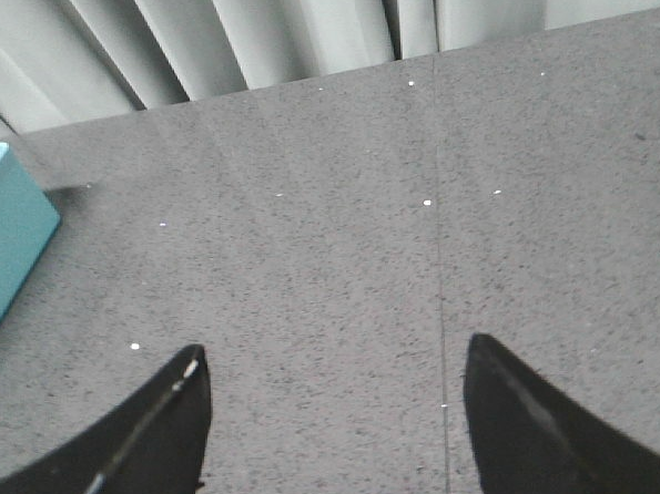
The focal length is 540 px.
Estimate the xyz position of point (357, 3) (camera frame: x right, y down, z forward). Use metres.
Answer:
(0.030, -0.261, 0.581)

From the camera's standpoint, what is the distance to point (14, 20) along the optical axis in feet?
2.080

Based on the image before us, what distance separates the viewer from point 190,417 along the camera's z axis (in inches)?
3.84

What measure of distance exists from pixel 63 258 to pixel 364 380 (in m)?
0.360

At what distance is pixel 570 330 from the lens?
0.367m

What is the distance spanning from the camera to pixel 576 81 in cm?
52.4

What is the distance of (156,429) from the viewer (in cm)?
8.4

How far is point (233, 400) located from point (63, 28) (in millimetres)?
515

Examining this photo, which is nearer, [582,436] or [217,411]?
[582,436]

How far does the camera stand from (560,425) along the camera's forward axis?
7.9 cm

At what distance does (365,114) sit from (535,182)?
0.204 meters

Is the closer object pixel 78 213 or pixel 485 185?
pixel 485 185

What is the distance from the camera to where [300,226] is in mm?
504

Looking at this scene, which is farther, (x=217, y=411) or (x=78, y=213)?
(x=78, y=213)

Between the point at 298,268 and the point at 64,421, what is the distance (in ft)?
0.716

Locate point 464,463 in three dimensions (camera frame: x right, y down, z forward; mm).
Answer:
(81, 130, 334)

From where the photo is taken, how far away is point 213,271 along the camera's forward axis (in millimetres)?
497

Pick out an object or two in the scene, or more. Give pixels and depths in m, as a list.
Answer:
- blue box (10, 238): 0.540 m
